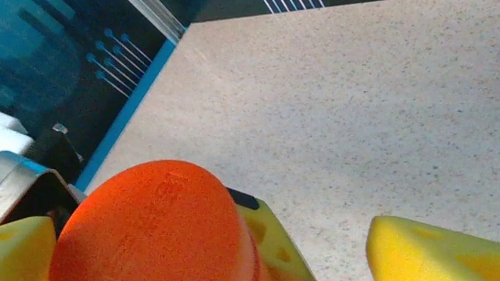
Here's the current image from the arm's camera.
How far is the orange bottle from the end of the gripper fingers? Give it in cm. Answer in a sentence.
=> The distance separating the orange bottle from the fingertips is 1.7 cm.
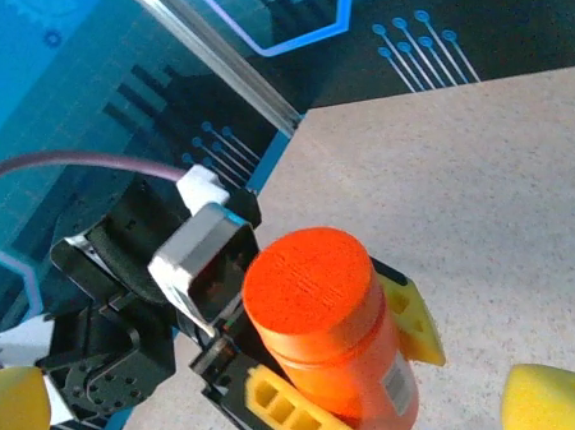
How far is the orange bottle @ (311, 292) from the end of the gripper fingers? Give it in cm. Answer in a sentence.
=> The distance separating the orange bottle from the fingertips is 9.2 cm.
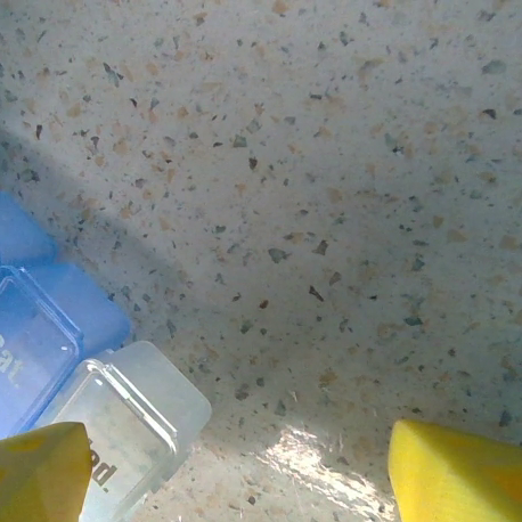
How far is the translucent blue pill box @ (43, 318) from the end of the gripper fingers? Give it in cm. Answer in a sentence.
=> The distance separating the translucent blue pill box @ (43, 318) from the fingertips is 5.0 cm.
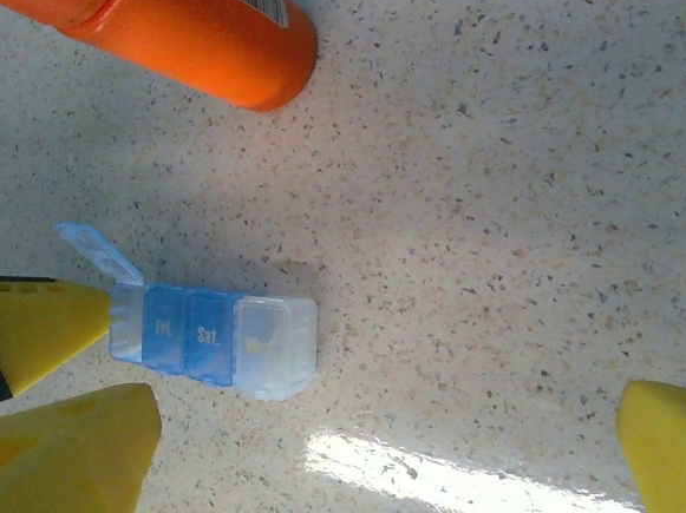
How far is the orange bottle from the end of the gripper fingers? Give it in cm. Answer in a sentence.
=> The distance separating the orange bottle from the fingertips is 13.3 cm.
